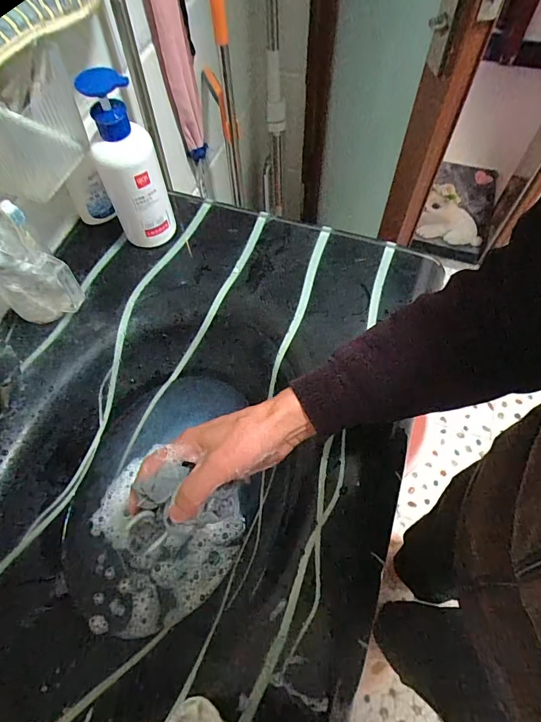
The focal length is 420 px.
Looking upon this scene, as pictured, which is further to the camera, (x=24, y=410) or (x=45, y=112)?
(x=24, y=410)

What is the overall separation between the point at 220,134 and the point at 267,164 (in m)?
0.350

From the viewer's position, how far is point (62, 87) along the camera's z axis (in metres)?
0.427

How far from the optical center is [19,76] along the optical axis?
15.57 inches

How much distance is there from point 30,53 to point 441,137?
506mm

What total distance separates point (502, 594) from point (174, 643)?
0.315 m

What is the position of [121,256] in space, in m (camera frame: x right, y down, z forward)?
(-0.201, -0.142, 0.572)

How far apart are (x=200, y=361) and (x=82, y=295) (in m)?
0.165

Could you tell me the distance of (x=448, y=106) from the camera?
0.557 metres

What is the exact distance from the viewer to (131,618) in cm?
44.8

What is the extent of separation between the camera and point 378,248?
57.9 centimetres

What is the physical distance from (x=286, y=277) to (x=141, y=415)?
26.3 cm

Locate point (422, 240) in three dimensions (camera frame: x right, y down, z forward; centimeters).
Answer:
(55.0, -43.4, 152.6)

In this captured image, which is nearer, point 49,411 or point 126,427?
point 49,411

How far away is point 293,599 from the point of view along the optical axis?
39.6cm

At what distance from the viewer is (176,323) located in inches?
21.87

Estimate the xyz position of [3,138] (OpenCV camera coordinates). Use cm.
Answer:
(-24.2, -20.1, 38.4)

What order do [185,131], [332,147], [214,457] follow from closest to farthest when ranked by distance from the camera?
[214,457] → [185,131] → [332,147]

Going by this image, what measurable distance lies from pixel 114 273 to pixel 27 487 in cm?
28.1

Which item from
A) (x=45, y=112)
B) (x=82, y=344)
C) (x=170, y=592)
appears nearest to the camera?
(x=45, y=112)

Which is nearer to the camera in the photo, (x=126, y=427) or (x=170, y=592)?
(x=170, y=592)

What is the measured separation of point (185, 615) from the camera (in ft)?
1.466

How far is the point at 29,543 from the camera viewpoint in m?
0.466
